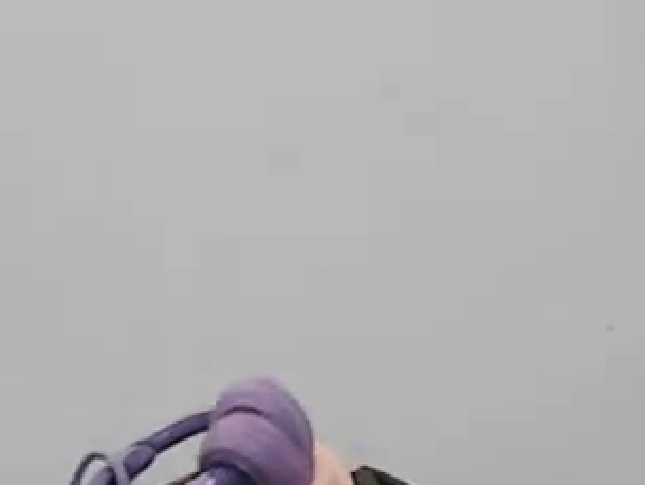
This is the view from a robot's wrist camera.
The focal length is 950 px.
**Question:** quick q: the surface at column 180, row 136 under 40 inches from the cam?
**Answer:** yep

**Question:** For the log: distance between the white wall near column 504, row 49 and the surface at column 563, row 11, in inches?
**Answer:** 1.2 inches

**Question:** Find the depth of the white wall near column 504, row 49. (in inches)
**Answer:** 17.4 inches

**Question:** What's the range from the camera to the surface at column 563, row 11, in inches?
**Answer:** 17.3 inches

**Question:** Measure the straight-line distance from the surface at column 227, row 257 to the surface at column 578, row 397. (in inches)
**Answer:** 7.0 inches

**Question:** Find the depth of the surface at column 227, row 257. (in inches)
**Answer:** 18.3 inches

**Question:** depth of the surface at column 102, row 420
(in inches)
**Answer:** 18.7 inches

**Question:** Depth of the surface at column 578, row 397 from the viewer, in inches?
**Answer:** 16.9 inches

